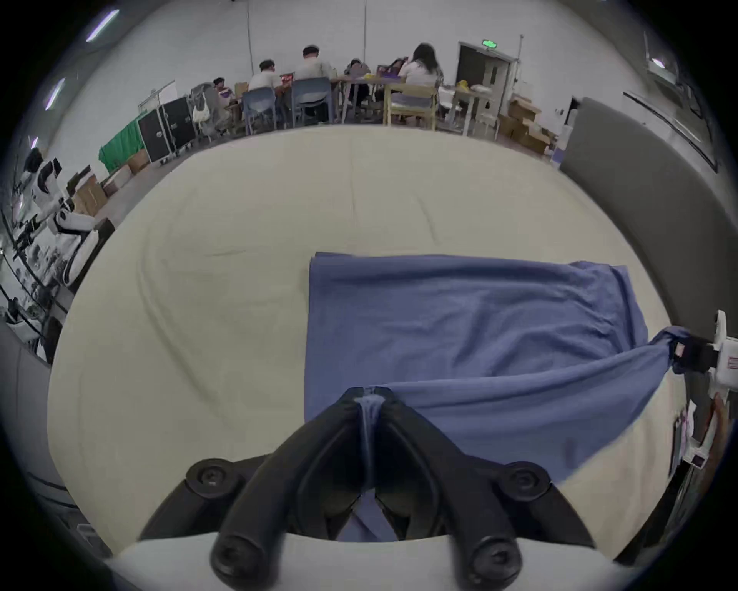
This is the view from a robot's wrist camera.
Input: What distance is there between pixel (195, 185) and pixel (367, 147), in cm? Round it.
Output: 53 centimetres.
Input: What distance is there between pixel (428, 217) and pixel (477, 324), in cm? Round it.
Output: 21 centimetres.
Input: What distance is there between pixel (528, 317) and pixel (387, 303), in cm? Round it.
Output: 16 centimetres.
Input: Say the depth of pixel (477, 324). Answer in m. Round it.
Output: 0.20 metres.
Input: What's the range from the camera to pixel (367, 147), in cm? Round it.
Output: 55 centimetres.
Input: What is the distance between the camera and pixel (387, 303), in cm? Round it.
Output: 23 centimetres.
